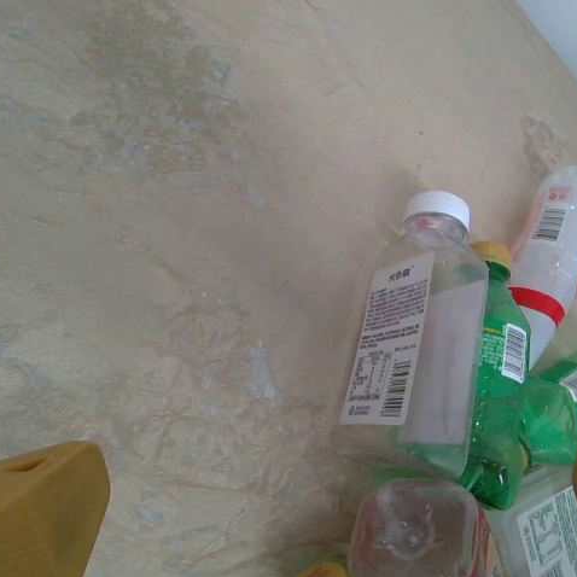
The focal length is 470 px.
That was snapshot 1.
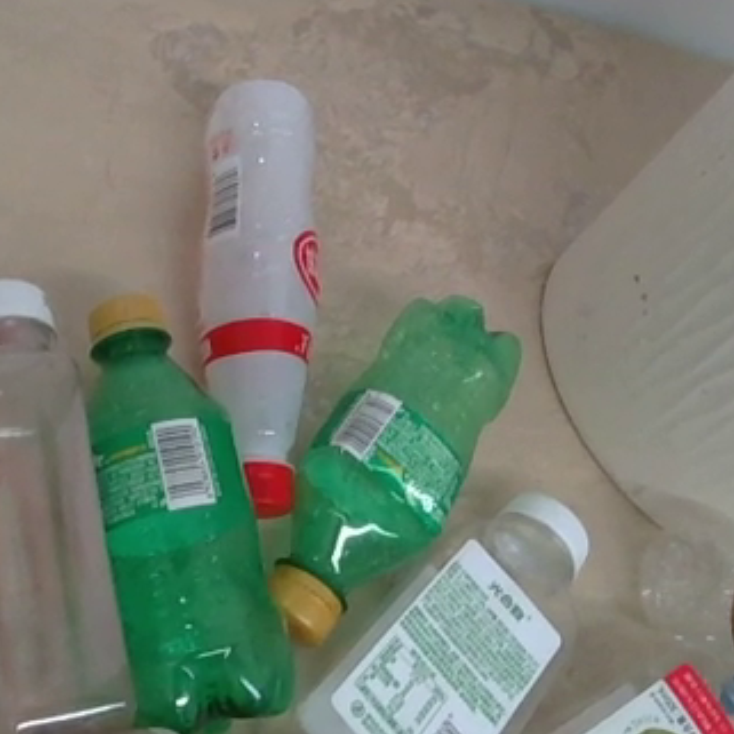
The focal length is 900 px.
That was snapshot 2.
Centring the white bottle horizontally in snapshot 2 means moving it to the right.
